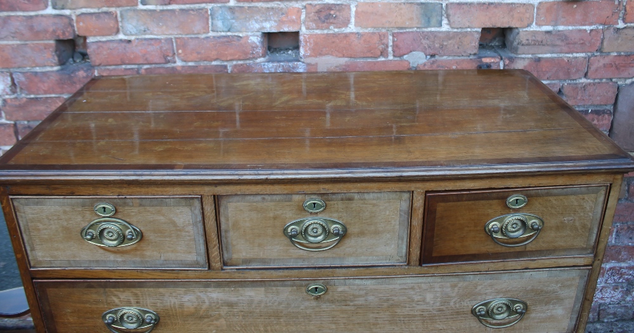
Estimate, in the real 3D scene, the distance from the oak drawer front seen at <142, 214> to the brass drawer handle seen at <315, 233>. Report lengths in m.
=> 0.30 m
How far away from the viewer does the weathered brick seen at <553, 42> sit? Report lengths in m.
=> 1.97 m
The oak drawer front seen at <142, 214> is how far from the camera? Report lengths in m.
=> 1.46 m
How far back from the lens is the brass bail handle seen at <514, 228>? Report lengths in m.
=> 1.50 m
Please tell me the depth of the brass drawer handle seen at <315, 233> as seen from the camera. Report lengths in m.
=> 1.48 m
what's the real distance the brass bail handle seen at <514, 228> to the weathered brick seen at <553, 42>
Report lengths in m.
=> 0.65 m
